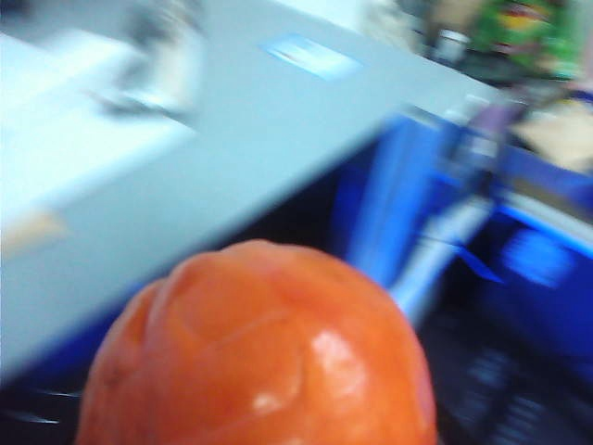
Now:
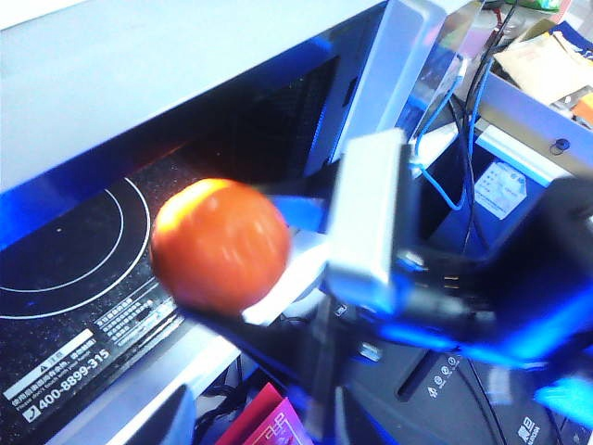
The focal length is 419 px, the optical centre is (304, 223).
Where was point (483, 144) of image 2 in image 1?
[517, 214]
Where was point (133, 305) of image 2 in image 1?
hidden
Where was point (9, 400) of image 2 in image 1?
out of view
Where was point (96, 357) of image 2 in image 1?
out of view
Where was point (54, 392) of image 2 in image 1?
out of view
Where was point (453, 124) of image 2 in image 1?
[483, 198]
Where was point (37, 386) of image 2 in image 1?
out of view
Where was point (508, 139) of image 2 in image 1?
[542, 208]
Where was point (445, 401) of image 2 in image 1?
out of view
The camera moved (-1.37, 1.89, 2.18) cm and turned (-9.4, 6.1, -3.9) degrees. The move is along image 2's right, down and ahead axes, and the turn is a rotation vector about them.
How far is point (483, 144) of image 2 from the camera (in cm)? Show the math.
In image 1: (517, 214)
Lens distortion: small
With the camera's turn undone = (517, 214) rotated by (9.4, -6.1, 3.9) degrees = (468, 159)
Disparity in x = 468 − 483 = -15 px
Pixels from centre = 468 − 304 = 164 px
Depth = (focal length × move right − pixels from centre × move ahead) / disparity = (419 × (-1.37) − 164 × 2.18) / (-15) = (-574.03 − 357.52) / (-15) = -931.55 / (-15) = 62.1 cm
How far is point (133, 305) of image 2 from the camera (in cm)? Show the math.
In image 1: hidden, so can't triangulate
Depth ≈ 31.5 cm
